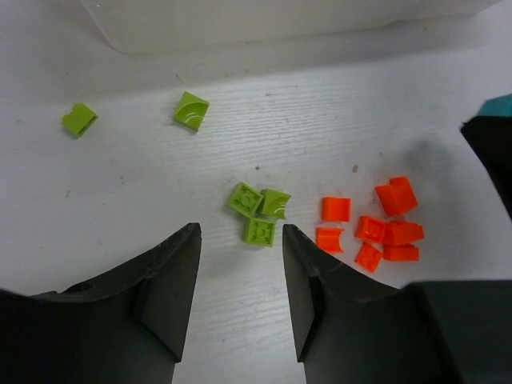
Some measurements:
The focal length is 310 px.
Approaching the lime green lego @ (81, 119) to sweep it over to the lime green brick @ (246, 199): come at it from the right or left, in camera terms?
left
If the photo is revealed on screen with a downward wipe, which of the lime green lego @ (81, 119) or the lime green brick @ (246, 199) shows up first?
the lime green lego
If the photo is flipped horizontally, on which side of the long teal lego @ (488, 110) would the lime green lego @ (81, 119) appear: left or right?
right
